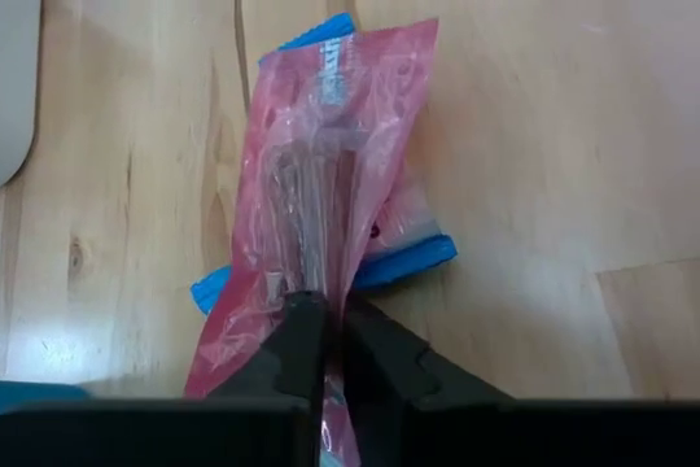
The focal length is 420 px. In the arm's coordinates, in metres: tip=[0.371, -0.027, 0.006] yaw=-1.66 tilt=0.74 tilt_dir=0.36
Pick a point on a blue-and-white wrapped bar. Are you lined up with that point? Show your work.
Blue-and-white wrapped bar: pixel (396, 263)
Spot straight below the gripper: (347, 316)
Gap right in the image ≈ 0.017 m
Gap up in the image ≈ 0.011 m
Image right, in the arm's axes = (cos(yaw), sin(yaw)) = (cos(-1.66), sin(-1.66)) = (-0.089, -0.996)
Image up, in the arm's axes = (-sin(yaw), cos(yaw)) = (0.996, -0.089)
Move = gap right × image right + gap up × image up = 0.017 × (-0.089, -0.996) + 0.011 × (0.996, -0.089) = (0.009, -0.018) m
New position = tip + move = (0.371, -0.027) + (0.009, -0.018) = (0.380, -0.045) m
Distance to move = √(0.009² + (-0.018)²) = 0.02012 m
Lined up (within 0.02 m)? 0.02012 ≥ 0.02, so no
